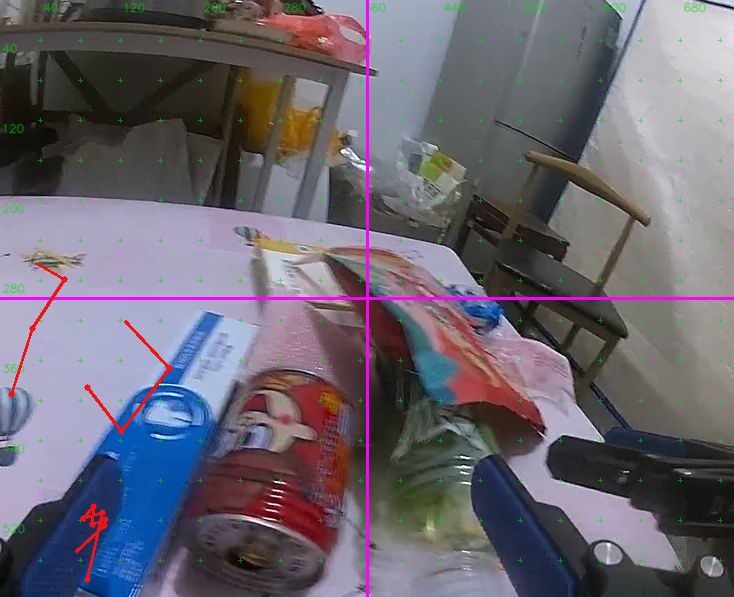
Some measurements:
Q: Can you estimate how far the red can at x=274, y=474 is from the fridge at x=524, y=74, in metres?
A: It comes to 1.915 metres.
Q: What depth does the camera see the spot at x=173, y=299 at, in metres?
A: The camera is 0.336 metres from the spot at x=173, y=299.
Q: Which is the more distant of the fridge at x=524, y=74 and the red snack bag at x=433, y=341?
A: It's the fridge.
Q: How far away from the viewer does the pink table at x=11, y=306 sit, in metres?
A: About 0.253 metres from the camera.
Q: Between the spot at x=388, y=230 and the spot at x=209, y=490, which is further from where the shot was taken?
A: The spot at x=388, y=230 is further away.
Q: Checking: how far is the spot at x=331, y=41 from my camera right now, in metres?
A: Approximately 0.899 metres.
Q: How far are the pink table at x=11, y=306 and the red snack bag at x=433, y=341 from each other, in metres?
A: About 0.310 metres apart.
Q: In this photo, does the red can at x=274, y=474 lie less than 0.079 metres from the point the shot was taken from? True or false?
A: False.
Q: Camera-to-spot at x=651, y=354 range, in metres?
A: Roughly 1.327 metres from the viewpoint.
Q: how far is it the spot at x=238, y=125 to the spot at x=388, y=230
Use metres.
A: That's roughly 0.747 metres.
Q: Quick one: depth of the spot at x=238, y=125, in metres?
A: About 1.608 metres from the camera.
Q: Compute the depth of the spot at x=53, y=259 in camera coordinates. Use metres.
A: 0.325 metres.
